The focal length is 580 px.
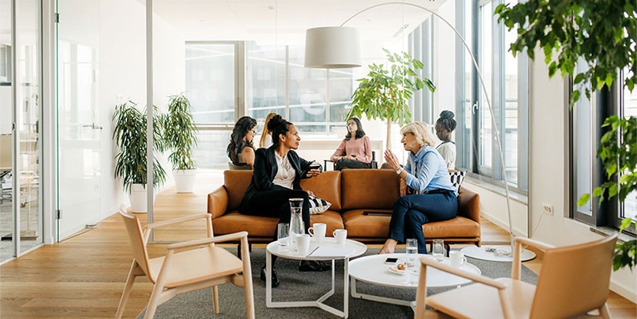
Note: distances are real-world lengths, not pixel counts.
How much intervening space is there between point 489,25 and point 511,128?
1.08m

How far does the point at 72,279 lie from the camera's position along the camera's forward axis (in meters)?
4.26

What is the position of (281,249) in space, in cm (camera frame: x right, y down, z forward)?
(-23, 56, 361)

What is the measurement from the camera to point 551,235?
16.3 feet

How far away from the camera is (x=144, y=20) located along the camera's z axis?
7.57 m

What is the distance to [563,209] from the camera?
4758 millimetres

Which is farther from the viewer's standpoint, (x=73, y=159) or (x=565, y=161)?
(x=73, y=159)

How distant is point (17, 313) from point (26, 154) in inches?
80.4

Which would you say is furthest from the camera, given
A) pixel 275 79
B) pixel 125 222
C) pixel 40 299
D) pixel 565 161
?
pixel 275 79

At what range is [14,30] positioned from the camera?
4.89 meters

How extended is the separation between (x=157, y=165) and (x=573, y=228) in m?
3.90

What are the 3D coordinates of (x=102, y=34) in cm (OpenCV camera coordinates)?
(-247, -143, 658)

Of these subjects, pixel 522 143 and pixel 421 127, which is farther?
pixel 522 143

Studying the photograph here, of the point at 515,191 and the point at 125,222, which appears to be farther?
the point at 515,191

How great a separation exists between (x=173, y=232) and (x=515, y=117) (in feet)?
11.9

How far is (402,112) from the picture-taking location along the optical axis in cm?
541

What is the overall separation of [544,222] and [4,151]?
4715 mm

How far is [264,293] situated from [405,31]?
9.63 ft

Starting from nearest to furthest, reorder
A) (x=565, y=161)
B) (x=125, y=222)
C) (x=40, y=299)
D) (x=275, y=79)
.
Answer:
(x=125, y=222), (x=40, y=299), (x=565, y=161), (x=275, y=79)

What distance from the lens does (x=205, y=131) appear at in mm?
5629

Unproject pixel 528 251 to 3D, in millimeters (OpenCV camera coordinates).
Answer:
(1872, 817, 5121)

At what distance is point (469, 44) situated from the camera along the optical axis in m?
5.69

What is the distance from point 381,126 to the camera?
5.43 m
